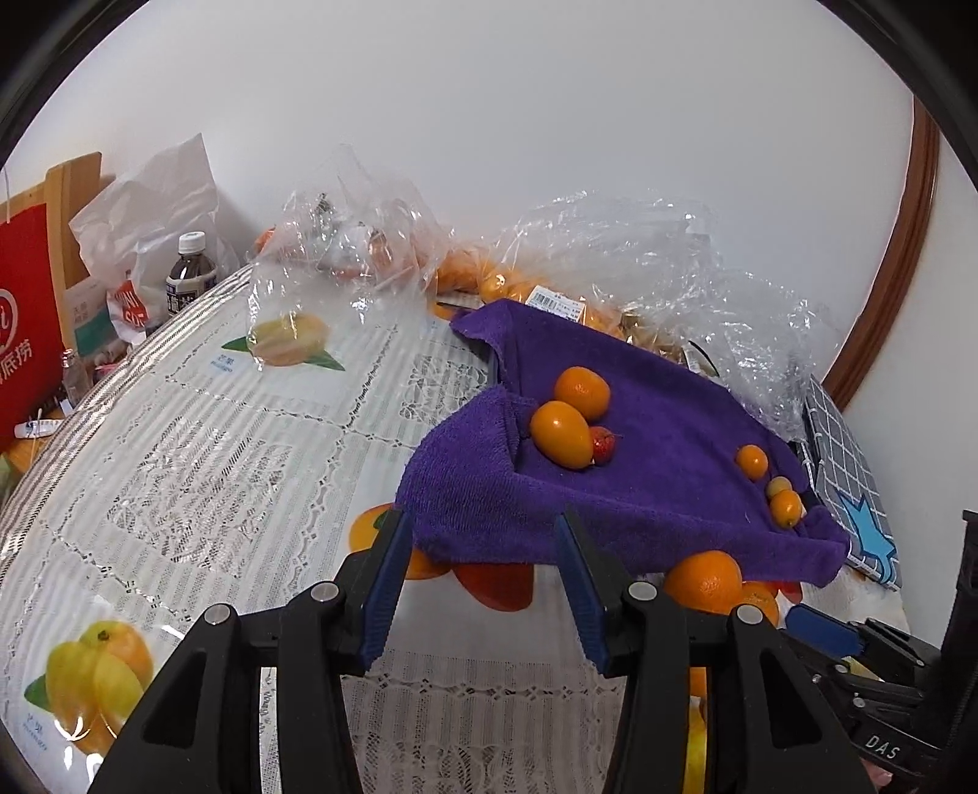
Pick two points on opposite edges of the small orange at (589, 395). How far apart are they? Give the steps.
True span: about 4.0 cm
Endpoints: (560, 375), (607, 407)
Span in pixels = sqrt((607 - 560)^2 + (407 - 375)^2) = 57 px
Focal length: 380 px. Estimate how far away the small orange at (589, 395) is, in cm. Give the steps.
Depth = focal length * true span / span in pixels = 380 * 4.0 / 57 = 26.7 cm
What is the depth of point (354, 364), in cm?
23.8
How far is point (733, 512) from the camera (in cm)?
24.0
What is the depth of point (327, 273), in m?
0.252
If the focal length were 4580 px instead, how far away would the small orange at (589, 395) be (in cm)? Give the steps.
Depth = focal length * true span / span in pixels = 4580 * 4.0 / 57 = 321.4 cm
